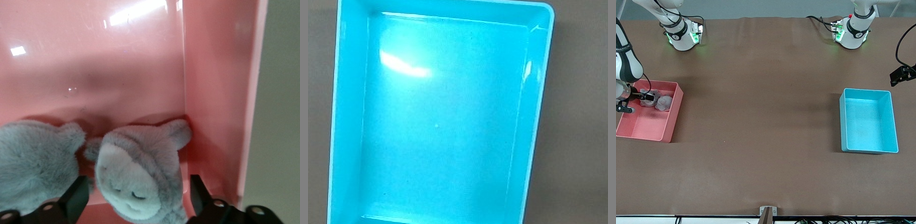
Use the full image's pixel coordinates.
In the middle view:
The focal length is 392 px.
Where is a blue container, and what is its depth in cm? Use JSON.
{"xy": [435, 124], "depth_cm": 55.6}
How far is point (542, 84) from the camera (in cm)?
44.3
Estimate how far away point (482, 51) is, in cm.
53.2
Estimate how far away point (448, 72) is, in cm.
54.0
